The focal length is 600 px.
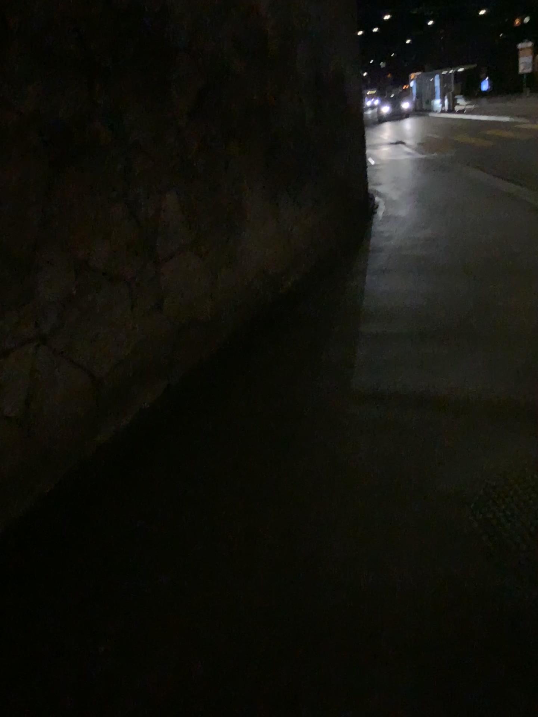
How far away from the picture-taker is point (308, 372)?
11.6ft

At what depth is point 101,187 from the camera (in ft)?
9.49

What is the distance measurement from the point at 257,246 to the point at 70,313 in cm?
215

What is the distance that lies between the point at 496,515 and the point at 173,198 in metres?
2.41

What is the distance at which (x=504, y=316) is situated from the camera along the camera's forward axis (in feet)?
13.2

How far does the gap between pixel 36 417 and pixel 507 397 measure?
87.8 inches

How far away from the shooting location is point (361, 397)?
316 centimetres

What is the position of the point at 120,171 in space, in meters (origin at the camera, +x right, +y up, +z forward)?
(-0.75, 0.91, 3.02)

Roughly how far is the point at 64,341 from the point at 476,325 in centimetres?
261

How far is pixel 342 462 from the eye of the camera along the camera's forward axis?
2607 millimetres

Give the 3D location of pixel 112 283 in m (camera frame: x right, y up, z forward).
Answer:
(-0.79, 0.34, 3.01)

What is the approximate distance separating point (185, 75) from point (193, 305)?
1363 mm

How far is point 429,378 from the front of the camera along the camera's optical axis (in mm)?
3281

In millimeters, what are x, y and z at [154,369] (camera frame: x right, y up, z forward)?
(-642, -108, 3369)

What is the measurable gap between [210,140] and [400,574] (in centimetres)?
299

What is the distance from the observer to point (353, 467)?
256cm

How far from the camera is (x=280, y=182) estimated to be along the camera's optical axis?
4.93 meters

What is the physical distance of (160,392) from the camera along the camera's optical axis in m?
3.44
